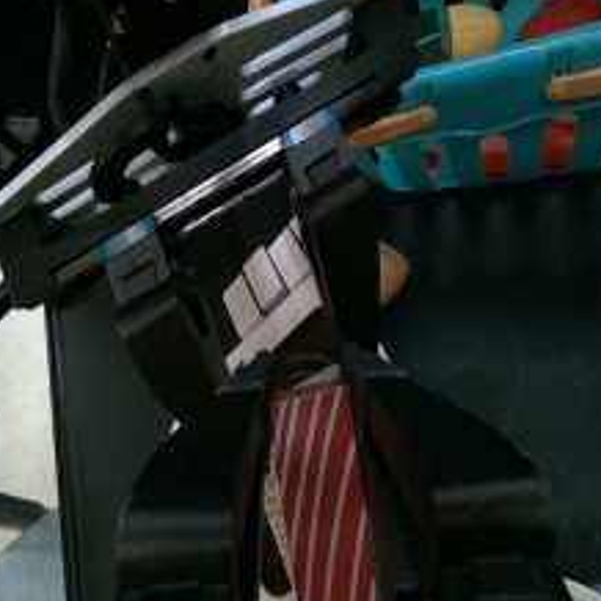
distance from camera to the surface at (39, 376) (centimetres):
154.0
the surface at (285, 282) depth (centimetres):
33.0
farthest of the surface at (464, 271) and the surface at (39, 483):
surface at (39, 483)
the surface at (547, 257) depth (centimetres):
28.8
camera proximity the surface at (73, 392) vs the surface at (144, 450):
surface at (144, 450)
